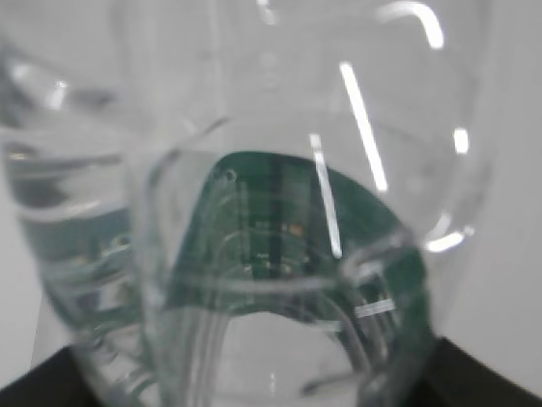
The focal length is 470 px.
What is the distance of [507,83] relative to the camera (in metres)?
0.265

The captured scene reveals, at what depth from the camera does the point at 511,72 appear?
0.867 ft

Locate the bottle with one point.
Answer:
[238,174]

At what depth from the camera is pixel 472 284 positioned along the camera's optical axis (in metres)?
0.266

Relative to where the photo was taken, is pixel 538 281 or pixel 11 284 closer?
pixel 538 281

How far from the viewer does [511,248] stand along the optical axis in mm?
252

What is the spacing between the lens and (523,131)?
10.06 inches

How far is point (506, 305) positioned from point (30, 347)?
12.38 inches

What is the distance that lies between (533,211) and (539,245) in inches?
0.68

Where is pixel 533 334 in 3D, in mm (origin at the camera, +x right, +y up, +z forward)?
(130, -65, 242)

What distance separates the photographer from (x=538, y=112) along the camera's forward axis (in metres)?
0.251

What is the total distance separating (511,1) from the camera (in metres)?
0.268

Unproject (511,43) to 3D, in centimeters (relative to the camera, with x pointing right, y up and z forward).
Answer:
(13.3, 8.8, 26.7)

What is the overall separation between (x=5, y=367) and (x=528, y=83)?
387 mm

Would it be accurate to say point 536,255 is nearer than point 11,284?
Yes

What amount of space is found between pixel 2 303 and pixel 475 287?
1.057ft

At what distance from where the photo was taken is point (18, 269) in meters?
0.352
